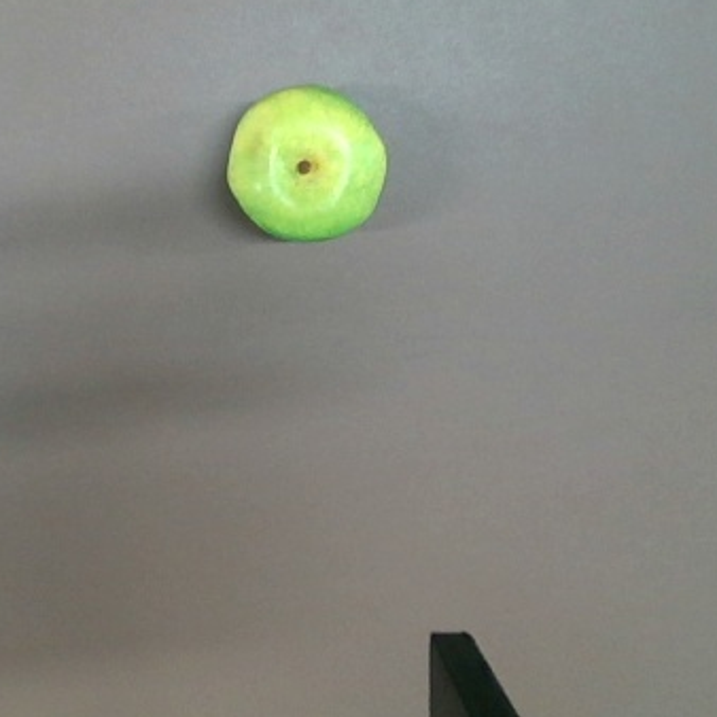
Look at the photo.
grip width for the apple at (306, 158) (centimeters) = 7.5
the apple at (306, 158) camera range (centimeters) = 39.9
